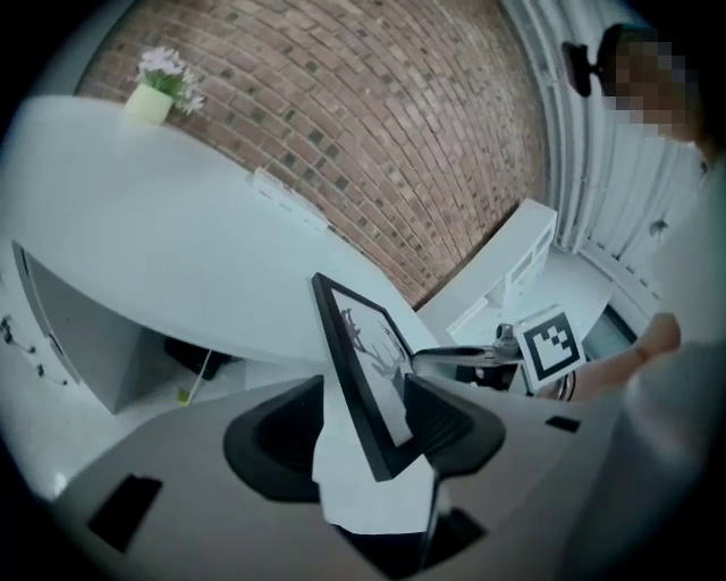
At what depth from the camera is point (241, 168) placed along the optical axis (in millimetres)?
391

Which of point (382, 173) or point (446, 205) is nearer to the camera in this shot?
point (382, 173)

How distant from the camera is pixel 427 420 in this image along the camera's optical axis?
68mm

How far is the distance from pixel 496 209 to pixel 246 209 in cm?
138.4

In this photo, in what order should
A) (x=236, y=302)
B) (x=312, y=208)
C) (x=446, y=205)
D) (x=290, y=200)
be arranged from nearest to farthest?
(x=236, y=302) < (x=290, y=200) < (x=312, y=208) < (x=446, y=205)

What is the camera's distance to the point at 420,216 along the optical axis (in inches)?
31.01

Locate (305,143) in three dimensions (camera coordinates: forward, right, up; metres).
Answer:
(0.445, -0.189, 0.489)

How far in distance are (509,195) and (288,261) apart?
1.478 m

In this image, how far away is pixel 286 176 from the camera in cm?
49.2

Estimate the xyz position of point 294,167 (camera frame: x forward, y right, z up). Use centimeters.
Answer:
(48.3, -23.2, 42.1)

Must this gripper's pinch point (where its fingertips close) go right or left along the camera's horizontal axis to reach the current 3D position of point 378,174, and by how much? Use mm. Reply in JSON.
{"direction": "right", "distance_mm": 53}

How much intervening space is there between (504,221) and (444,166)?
0.814 metres

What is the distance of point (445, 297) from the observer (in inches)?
43.23

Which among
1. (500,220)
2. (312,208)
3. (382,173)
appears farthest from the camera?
(500,220)

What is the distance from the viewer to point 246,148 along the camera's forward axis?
0.383m

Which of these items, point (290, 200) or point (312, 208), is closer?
point (290, 200)

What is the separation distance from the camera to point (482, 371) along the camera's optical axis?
6.12 inches

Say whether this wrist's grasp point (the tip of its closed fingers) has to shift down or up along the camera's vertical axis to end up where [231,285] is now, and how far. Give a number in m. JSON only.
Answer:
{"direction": "up", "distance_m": 0.058}

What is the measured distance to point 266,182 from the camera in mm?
335

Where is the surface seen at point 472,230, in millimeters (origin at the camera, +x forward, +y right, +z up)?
(982, 724, 398)

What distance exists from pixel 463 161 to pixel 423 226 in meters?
0.399

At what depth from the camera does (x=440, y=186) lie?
71.5 cm

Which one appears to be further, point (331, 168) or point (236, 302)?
point (331, 168)

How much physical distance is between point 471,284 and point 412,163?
810mm

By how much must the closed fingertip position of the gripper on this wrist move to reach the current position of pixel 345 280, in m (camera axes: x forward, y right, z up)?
(0.214, -0.041, 0.073)

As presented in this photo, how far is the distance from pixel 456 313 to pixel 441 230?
52.2cm

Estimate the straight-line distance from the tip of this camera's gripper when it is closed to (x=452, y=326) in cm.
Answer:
106.6
